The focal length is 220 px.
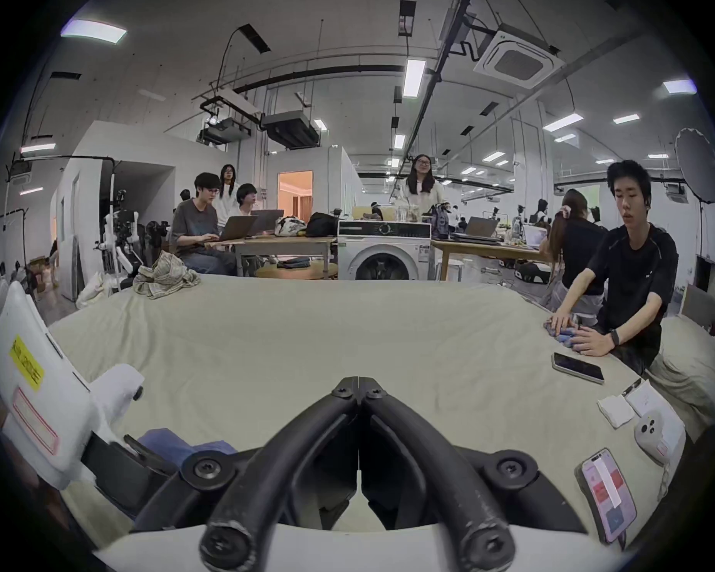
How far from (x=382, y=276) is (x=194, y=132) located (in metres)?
6.18

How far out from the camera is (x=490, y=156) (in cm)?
565.1

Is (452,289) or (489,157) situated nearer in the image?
(452,289)

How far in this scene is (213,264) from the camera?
1.42 meters

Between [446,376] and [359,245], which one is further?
[359,245]

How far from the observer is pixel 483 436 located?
0.22 m

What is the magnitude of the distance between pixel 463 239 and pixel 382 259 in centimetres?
55.9

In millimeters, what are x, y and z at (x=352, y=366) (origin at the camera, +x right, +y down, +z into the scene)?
(-10, 152, 397)

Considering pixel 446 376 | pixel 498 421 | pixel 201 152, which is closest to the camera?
pixel 498 421

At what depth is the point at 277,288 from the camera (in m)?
0.89

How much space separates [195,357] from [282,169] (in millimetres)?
6537

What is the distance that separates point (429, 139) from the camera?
22.011 ft

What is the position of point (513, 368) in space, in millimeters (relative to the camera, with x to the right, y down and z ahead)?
(321, 171, 358)

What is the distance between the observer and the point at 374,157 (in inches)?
275.20

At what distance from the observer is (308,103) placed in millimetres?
5082

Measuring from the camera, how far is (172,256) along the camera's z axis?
778mm

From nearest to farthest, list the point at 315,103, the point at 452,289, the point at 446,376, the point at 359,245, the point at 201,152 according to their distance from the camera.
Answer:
the point at 446,376
the point at 452,289
the point at 359,245
the point at 201,152
the point at 315,103

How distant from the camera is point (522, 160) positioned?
4.34 metres

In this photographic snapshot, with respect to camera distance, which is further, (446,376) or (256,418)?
(446,376)

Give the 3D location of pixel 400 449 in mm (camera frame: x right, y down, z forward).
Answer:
(14, 54, 58)

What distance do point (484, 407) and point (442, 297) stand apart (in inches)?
21.60

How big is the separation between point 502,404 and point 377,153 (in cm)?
830.5

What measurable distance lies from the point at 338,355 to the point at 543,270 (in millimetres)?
4263
